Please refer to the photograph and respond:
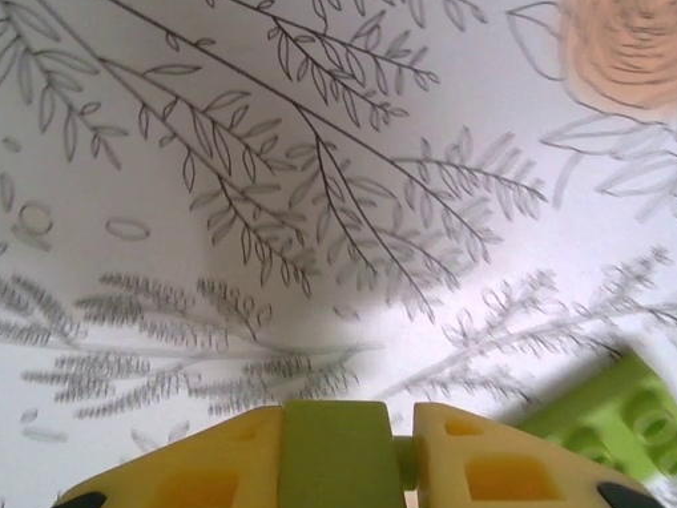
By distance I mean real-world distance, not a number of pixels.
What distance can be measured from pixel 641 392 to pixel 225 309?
96 mm

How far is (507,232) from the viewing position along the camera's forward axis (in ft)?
0.35

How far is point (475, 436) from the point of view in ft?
0.25

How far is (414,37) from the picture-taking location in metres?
0.09

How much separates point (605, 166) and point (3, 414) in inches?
5.49

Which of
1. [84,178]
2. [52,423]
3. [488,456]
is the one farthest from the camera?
[52,423]

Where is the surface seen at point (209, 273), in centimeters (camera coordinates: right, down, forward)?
(-2.6, 0.4, 10.5)

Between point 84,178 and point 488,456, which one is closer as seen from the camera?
point 488,456

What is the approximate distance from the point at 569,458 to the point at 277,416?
44 mm

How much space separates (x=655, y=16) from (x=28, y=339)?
0.449ft

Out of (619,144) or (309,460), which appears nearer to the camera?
(309,460)

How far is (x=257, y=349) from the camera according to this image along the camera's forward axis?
0.11 m

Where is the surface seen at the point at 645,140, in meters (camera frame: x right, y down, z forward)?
(0.061, -0.023, 0.102)

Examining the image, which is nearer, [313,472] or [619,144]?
[313,472]

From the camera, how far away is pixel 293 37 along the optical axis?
0.286 ft

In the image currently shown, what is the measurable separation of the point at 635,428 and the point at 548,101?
80 millimetres

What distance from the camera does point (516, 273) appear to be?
112mm

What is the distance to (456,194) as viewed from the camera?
0.10 metres

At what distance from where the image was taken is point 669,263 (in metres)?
0.12

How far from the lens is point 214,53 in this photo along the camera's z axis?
87 millimetres

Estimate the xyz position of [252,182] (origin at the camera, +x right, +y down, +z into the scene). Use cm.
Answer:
(-1.6, -1.3, 9.8)

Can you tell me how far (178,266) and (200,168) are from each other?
0.02m

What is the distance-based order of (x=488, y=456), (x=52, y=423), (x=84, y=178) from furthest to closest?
(x=52, y=423), (x=84, y=178), (x=488, y=456)
